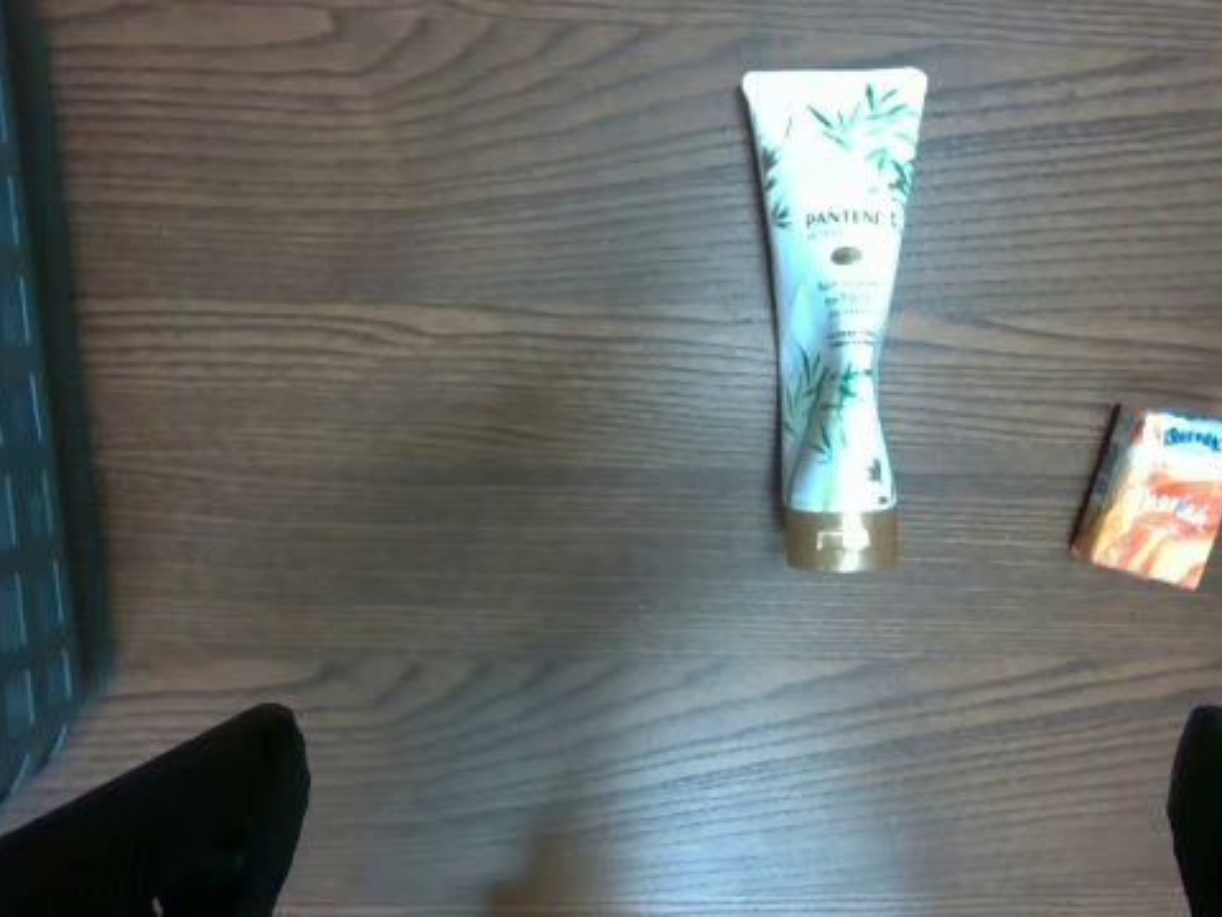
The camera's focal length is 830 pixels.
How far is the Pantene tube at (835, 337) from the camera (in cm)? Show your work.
Real size ≈ 20.9 cm
Opposite edges: (835, 72), (835, 569)
Size in pixels = 569 - 72 = 497 px
Depth = focal length * real size / size in pixels = 830 * 20.9 / 497 = 34.9 cm
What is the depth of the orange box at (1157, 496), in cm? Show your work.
Real size ≈ 7.3 cm
Opposite edges: (1134, 575), (1182, 416)
Size in pixels = sqrt((1182 - 1134)^2 + (575 - 416)^2) = 166 px
Depth = focal length * real size / size in pixels = 830 * 7.3 / 166 = 36.5 cm
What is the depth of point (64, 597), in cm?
33.2
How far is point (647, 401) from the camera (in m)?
0.375
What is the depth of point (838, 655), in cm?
39.4
